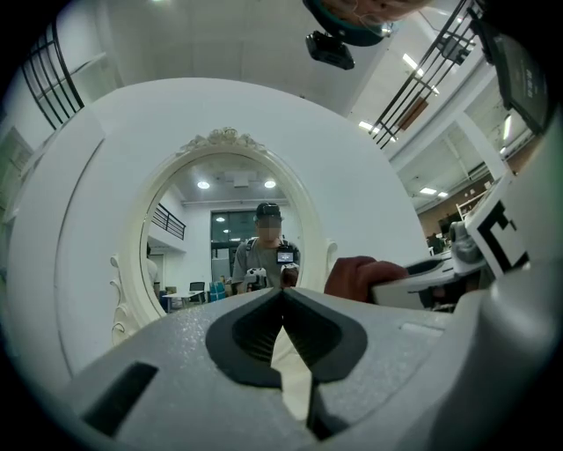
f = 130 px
pixel x=371, y=205 z-depth = 505 millimeters.
distance camera to pixel x=305, y=259 = 335 millimeters.
pixel x=357, y=259 range from camera = 176 millimeters.
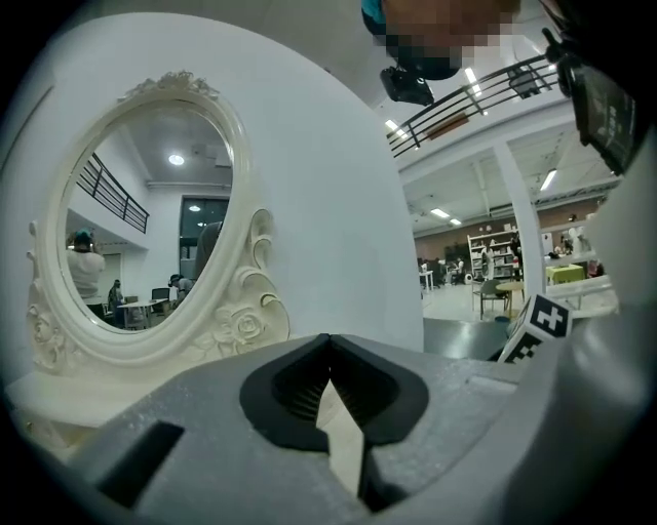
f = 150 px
pixel x=349, y=247 z-depth = 483 millimeters.
distance camera to pixel x=262, y=265 = 294 millimeters.
pixel x=286, y=291 range from camera = 357 millimeters.
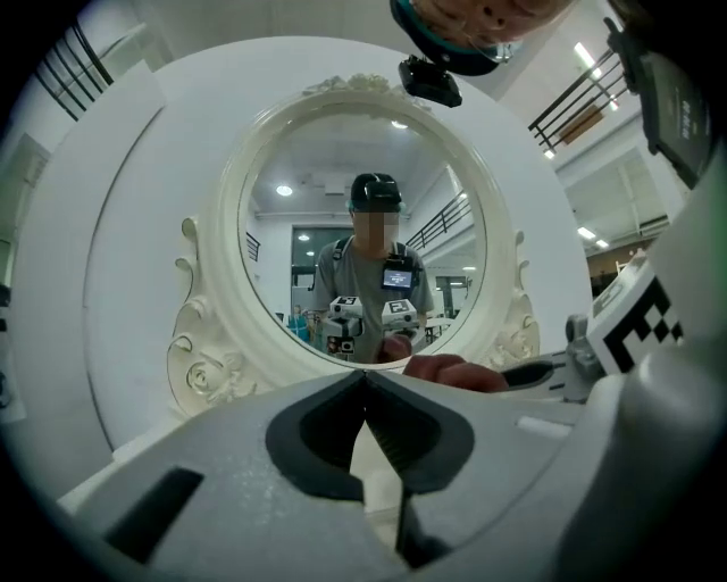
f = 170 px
pixel x=487, y=298 z-depth = 249 millimeters.
distance camera to pixel x=287, y=390 = 76 millimeters.
pixel x=240, y=296 range from camera = 186 millimeters.
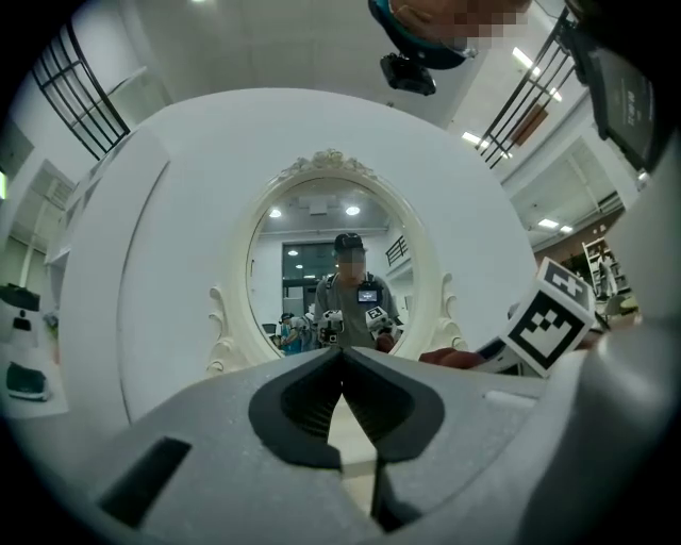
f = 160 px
pixel x=316, y=176 z-depth = 468 millimeters.
distance camera to pixel x=482, y=218 = 529 millimeters.
pixel x=272, y=194 range from camera = 422 millimeters.
